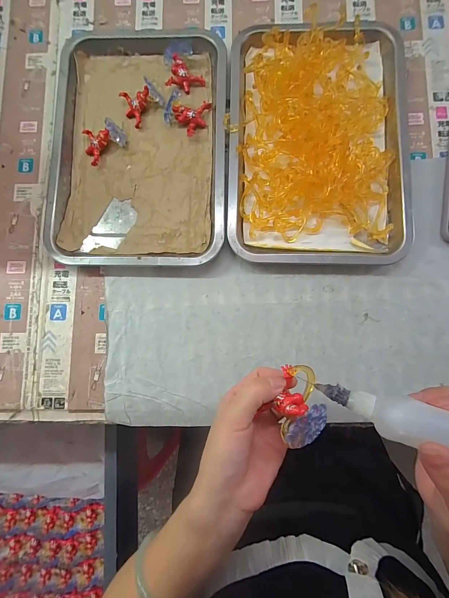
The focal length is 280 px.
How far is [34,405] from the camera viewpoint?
321 millimetres

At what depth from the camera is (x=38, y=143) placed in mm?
366

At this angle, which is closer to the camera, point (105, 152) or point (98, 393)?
point (98, 393)

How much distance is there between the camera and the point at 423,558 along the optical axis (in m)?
0.288

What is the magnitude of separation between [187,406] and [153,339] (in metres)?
0.087

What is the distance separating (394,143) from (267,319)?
265 millimetres

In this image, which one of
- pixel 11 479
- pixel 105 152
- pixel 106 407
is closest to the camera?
pixel 106 407

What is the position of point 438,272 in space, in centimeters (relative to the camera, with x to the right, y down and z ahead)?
(25.4, -3.2, 32.8)

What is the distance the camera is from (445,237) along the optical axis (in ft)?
1.091

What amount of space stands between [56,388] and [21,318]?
0.314 feet

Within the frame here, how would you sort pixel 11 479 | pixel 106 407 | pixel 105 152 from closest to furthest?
pixel 106 407, pixel 105 152, pixel 11 479

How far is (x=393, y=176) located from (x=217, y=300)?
26.2 centimetres

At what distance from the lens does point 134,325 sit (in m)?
0.329

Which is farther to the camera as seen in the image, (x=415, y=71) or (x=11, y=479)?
(x=11, y=479)

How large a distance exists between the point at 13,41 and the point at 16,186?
219mm

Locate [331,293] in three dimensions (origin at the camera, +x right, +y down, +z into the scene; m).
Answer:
(0.128, -0.006, 0.328)

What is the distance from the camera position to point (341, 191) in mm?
329

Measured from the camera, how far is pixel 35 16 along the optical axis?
1.278 ft

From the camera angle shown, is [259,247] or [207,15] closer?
[259,247]

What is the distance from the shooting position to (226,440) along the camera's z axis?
19.6cm

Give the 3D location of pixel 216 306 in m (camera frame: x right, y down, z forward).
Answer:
(-0.010, 0.009, 0.330)

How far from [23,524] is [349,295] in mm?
750

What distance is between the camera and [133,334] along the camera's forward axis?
1.075 ft
